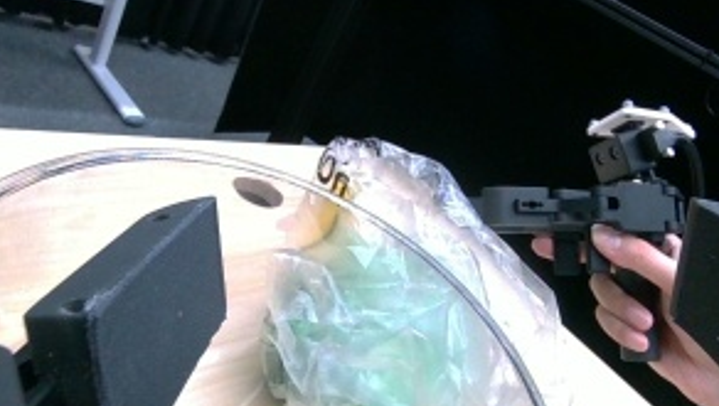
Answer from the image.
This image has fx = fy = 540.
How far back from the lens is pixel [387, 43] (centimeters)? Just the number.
158.4
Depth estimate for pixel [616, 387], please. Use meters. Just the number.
0.536
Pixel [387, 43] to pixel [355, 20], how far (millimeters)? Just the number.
127
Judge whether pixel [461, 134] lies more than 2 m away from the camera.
No.
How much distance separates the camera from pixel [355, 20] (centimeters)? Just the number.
161.8
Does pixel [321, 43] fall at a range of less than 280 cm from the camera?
Yes.
